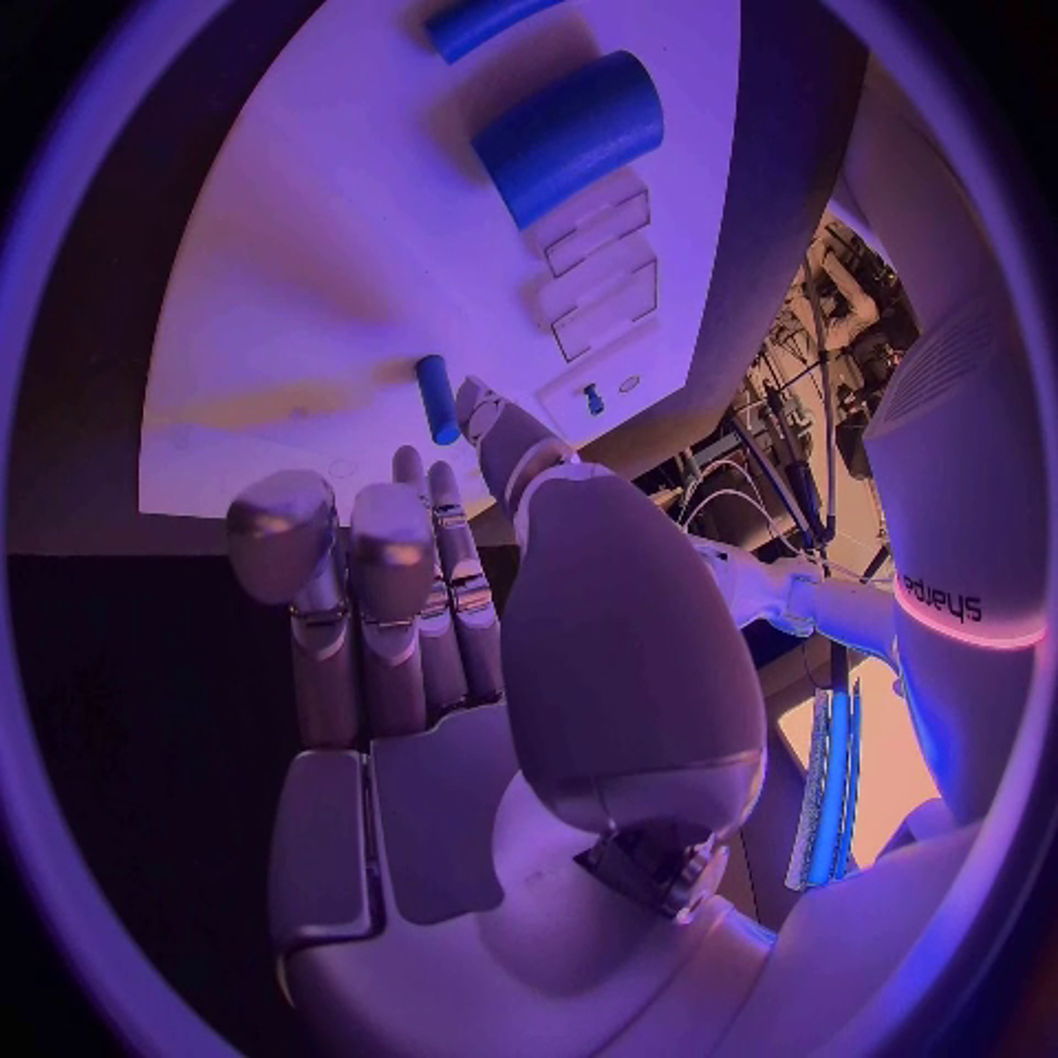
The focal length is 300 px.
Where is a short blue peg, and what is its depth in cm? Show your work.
Pixel: (439, 397)
Opposite edges: (428, 355), (447, 443)
Size in the image = sqrt((447 - 428)**2 + (443 - 355)**2) = 90 px
Actual size ~ 4.1 cm
Distance = focal length * actual size / size in the image = 300 * 4.1 / 90 = 13.7 cm
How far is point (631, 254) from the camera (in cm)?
12.0
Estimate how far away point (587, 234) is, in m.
0.110
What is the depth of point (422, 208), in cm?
8.5
